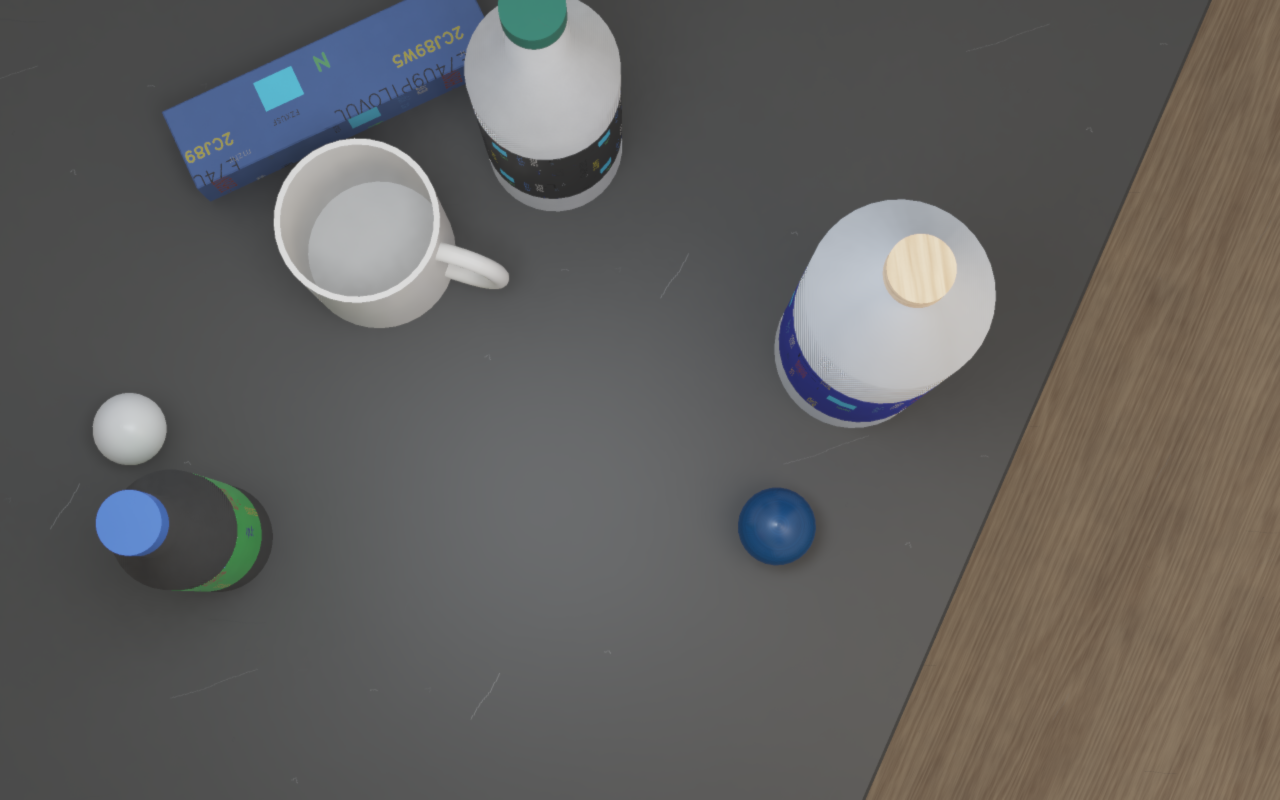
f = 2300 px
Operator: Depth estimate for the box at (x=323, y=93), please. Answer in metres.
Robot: roughly 1.26 m
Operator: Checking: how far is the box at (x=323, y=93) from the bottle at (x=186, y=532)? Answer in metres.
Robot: roughly 0.28 m
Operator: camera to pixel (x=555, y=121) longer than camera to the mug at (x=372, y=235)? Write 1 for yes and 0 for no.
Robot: 0
